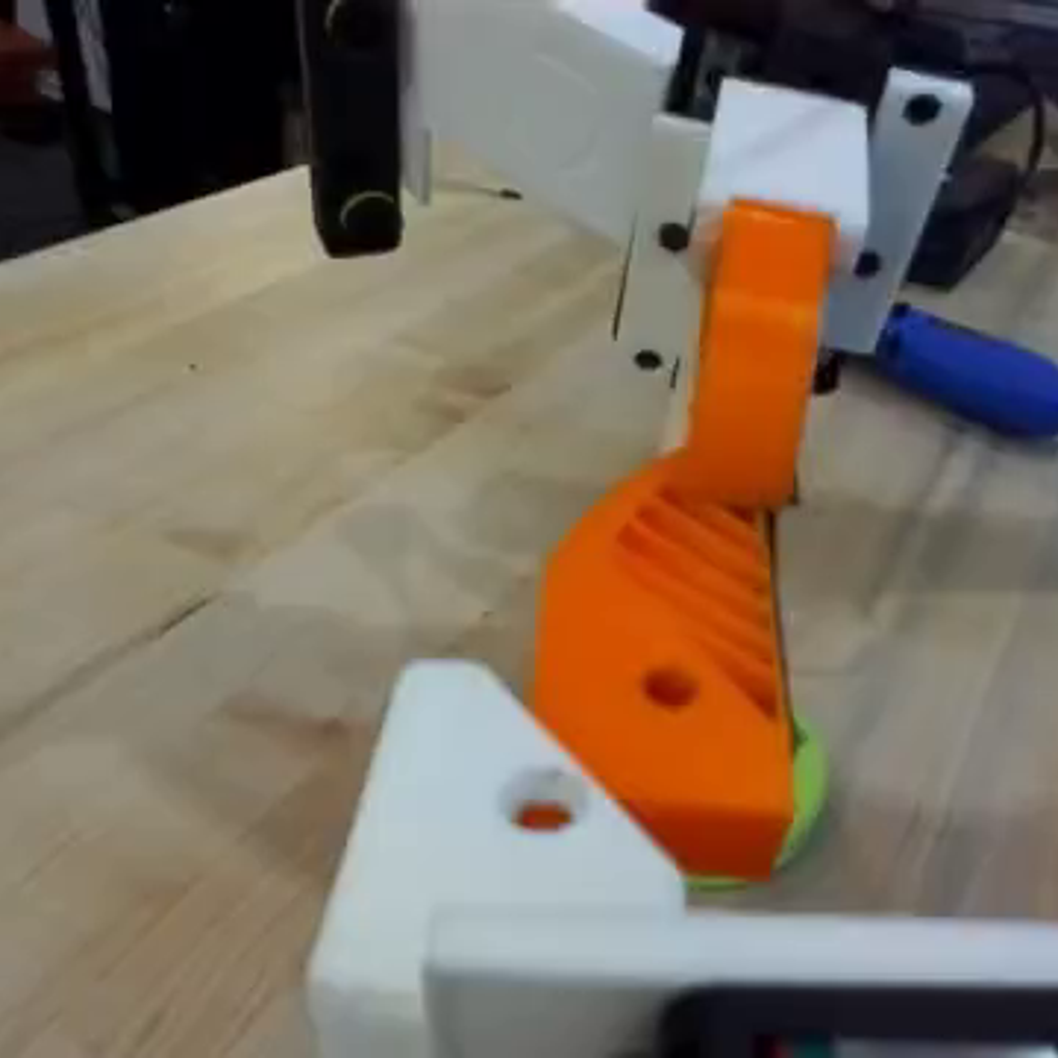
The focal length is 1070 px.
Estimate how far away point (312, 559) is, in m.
0.445
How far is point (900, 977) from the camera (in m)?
0.083
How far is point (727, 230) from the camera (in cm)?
19.2
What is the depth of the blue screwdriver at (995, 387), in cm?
58.7
